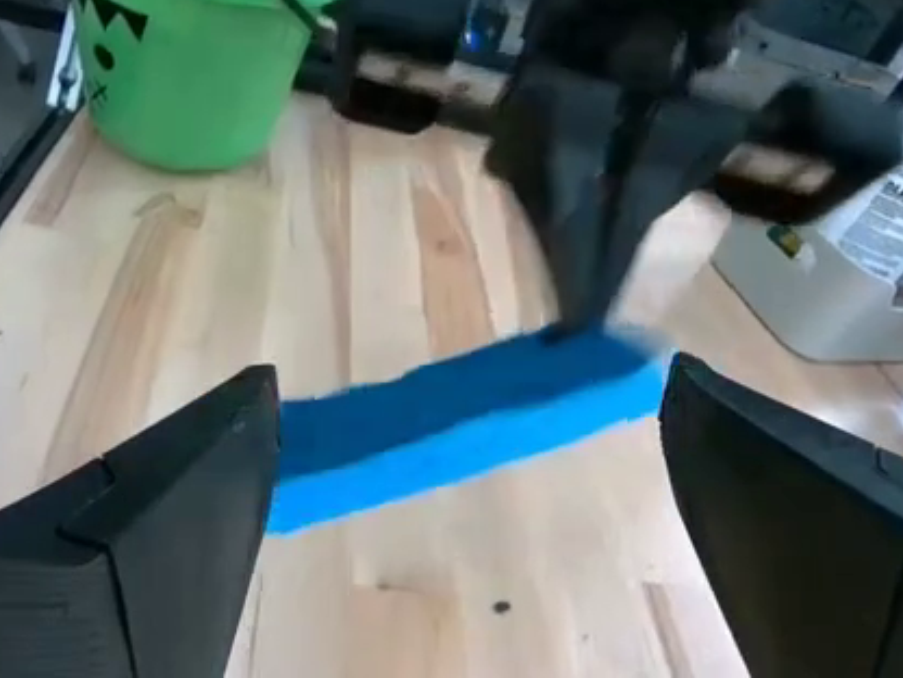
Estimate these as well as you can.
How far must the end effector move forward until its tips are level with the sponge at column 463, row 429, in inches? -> Looks like 2.4 inches.
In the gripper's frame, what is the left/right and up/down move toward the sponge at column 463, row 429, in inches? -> Move 0.1 inches to the right and 1.7 inches down.
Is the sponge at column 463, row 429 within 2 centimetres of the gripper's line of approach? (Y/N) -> N
